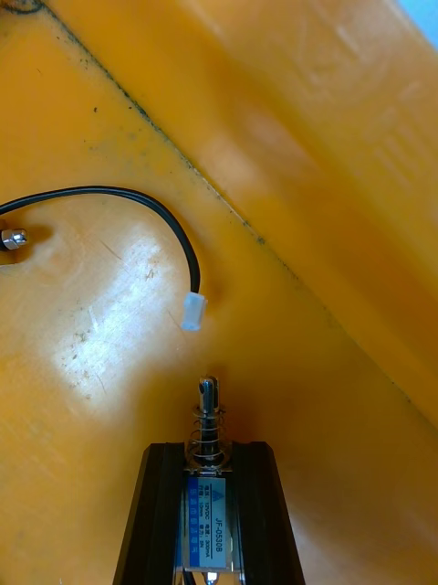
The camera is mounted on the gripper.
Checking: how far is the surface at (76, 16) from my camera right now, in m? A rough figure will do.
0.08 m.
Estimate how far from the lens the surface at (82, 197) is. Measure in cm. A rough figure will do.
10 cm.
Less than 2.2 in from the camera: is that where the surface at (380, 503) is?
No.
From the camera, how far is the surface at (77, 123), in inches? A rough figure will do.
4 in.
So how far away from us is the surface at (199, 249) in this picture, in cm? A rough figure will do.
10 cm.
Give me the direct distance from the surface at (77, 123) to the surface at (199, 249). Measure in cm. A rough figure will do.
5 cm.
